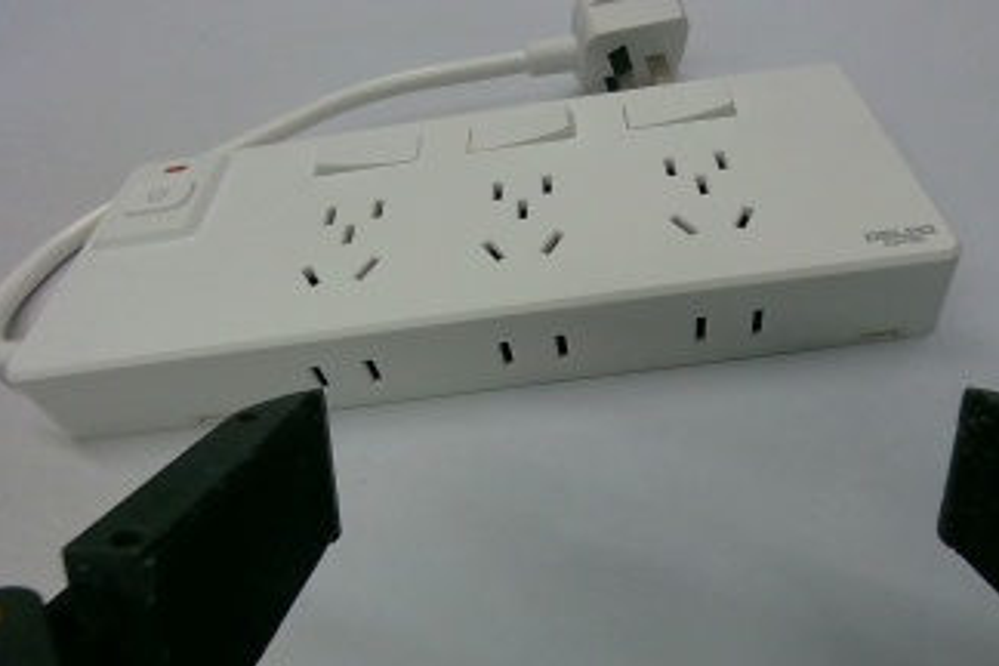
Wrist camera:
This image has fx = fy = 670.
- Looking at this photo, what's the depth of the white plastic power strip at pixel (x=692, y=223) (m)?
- about 0.153 meters
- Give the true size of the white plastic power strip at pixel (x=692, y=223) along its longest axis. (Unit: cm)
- about 20.9 centimeters
